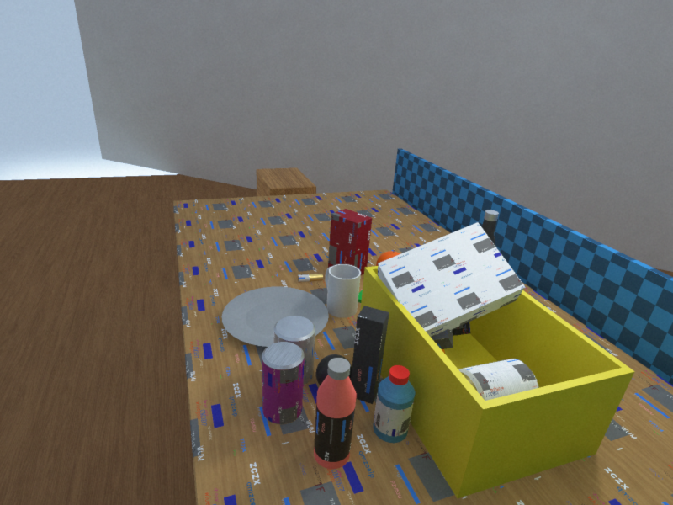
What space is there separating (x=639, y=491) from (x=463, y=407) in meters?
0.32

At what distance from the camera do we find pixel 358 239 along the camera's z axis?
1.09 metres

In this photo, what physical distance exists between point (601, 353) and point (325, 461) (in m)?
0.44

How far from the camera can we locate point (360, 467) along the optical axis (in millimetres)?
632

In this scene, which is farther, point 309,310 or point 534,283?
point 534,283

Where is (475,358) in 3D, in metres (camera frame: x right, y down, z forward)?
(0.286, 0.217, 0.874)

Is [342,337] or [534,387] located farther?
[342,337]

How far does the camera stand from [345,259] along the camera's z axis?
1135 mm

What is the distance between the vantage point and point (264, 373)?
2.163ft

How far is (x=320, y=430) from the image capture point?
604 mm

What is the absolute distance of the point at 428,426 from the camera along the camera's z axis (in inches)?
25.85

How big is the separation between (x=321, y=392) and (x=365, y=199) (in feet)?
4.08

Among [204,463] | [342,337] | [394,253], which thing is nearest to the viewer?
[204,463]

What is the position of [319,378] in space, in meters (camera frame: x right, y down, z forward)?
(-0.030, 0.219, 0.742)

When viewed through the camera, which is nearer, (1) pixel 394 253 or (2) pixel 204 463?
(2) pixel 204 463

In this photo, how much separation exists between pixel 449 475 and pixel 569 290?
0.68 m

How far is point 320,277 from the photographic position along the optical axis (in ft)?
3.66

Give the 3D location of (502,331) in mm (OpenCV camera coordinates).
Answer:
(331, 157, 847)

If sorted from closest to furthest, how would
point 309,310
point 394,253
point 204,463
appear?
point 204,463 → point 309,310 → point 394,253

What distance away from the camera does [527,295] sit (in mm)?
782

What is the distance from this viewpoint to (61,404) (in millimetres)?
1819

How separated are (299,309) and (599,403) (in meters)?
0.61

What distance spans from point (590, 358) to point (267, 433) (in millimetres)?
519
